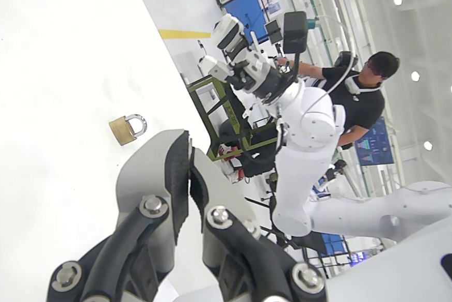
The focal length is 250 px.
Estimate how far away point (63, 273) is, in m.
0.073
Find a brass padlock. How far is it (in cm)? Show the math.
Pixel: (125, 134)
Opposite edges: (124, 116), (135, 139)
Apparent size = √((135 − 124)² + (139 − 116)²) = 25 px
True size ≈ 4.2 cm
Distance from the camera = focal length × true size / apparent size = 250 × 4.2 / 25 = 42.0 cm
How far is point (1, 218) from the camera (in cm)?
23.1
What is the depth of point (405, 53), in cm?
436.2
